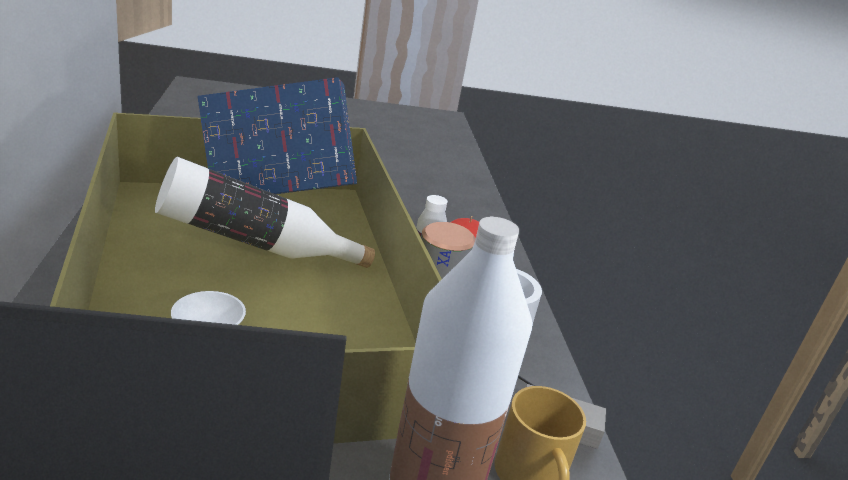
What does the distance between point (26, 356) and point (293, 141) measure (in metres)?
0.55

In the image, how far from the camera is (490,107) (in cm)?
499.1

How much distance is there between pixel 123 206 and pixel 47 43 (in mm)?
370

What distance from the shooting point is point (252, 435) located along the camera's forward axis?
0.53 m

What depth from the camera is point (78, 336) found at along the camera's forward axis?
19.59 inches

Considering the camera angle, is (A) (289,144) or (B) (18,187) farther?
(B) (18,187)

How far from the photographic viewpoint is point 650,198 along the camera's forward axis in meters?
3.96

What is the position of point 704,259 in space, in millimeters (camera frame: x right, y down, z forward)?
(1381, 96, 3378)

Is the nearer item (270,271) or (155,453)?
(155,453)

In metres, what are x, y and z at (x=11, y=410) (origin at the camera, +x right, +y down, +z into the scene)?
(-0.303, 0.125, 0.505)

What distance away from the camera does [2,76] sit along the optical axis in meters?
1.03

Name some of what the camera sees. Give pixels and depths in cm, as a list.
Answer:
- bowl (209,308): 85.6 cm

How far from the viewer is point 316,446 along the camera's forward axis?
53.5 centimetres

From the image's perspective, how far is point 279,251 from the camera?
92.7 centimetres

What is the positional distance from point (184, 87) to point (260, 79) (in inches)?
128.12

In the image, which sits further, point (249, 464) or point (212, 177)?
point (212, 177)

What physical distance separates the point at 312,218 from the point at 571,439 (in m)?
0.46

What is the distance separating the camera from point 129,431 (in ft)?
1.70
